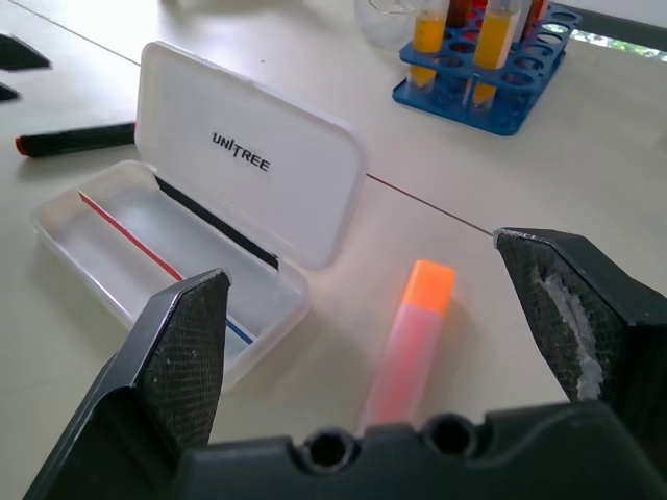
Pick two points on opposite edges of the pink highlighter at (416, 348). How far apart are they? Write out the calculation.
Actual size: about 2.7 cm
Opposite edges: (388, 339), (434, 354)
Size in the image = sqrt((434 - 388)^2 + (354 - 339)^2) = 48 px
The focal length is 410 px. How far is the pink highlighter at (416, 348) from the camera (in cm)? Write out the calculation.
Depth = focal length * actual size / size in the image = 410 * 2.7 / 48 = 23.1 cm
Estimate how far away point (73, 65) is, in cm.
42.2
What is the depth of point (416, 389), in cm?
21.7
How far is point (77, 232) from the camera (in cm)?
26.6
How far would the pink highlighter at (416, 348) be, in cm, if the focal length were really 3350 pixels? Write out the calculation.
Depth = focal length * actual size / size in the image = 3350 * 2.7 / 48 = 188.4 cm
